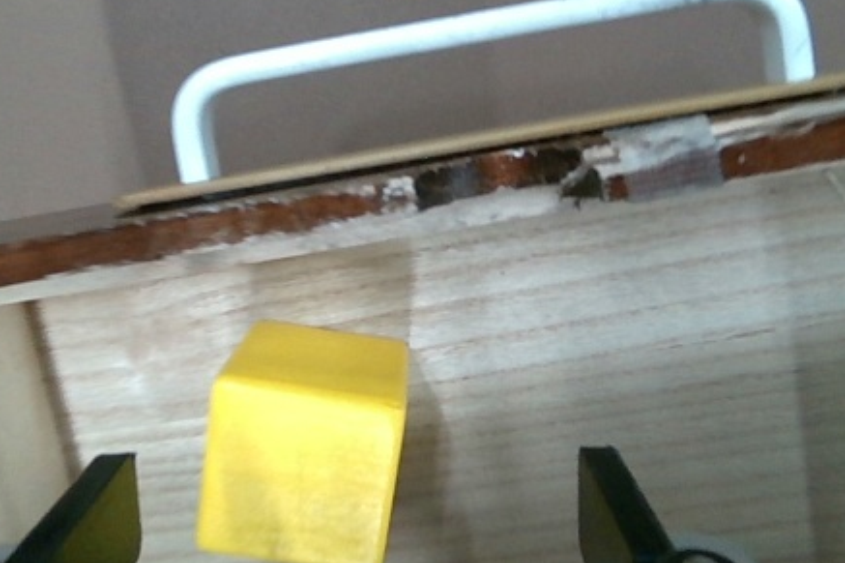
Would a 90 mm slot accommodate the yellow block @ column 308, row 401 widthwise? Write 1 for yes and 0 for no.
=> 1
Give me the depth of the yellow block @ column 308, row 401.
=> 7.2 in from the camera.
